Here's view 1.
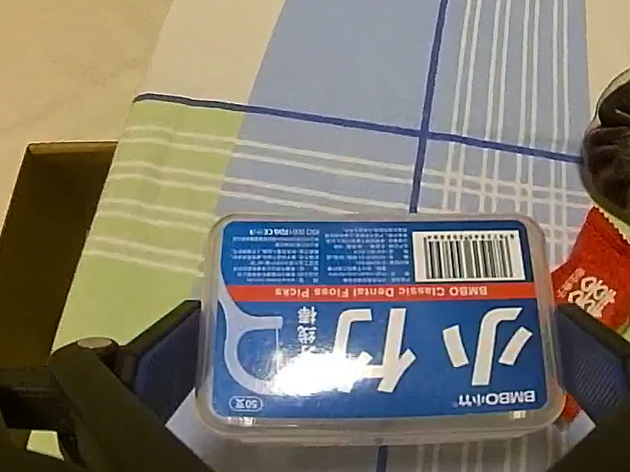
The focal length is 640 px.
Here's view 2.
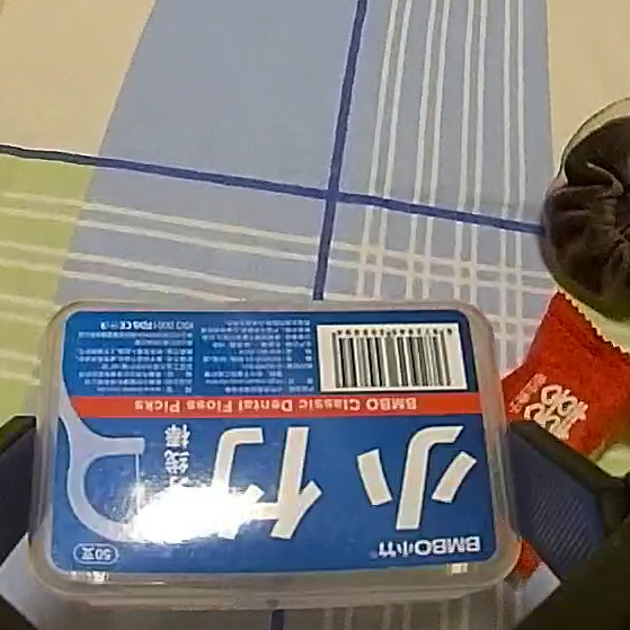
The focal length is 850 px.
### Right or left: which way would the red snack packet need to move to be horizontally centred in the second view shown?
Left.

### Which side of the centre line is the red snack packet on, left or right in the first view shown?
Right.

